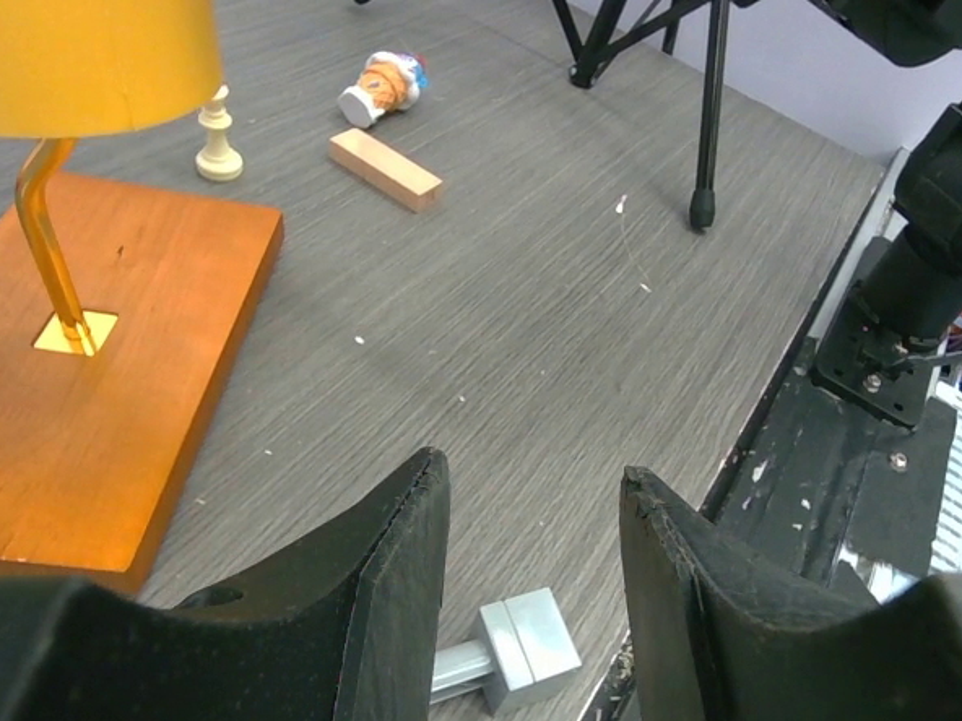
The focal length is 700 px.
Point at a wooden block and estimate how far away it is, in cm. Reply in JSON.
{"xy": [359, 153], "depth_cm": 44.7}
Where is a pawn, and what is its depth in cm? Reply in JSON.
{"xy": [216, 161], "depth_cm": 41.2}
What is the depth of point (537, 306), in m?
0.416
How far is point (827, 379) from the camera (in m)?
0.428
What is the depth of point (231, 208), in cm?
37.2
